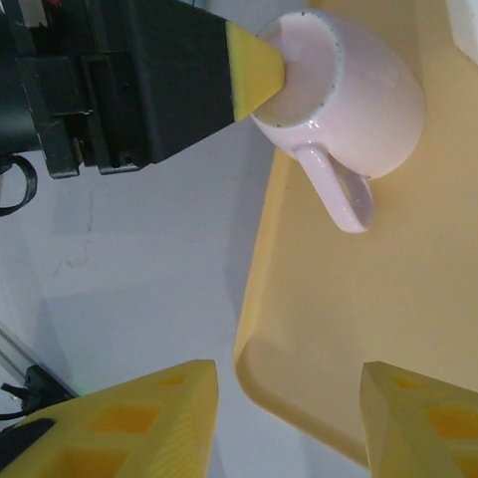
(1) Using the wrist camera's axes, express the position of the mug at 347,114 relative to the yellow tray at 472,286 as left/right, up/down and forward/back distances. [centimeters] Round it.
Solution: Left by 8 cm, then up by 8 cm, then back by 6 cm
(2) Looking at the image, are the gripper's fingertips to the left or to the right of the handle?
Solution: Left
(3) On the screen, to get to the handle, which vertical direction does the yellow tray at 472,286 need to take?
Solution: Up
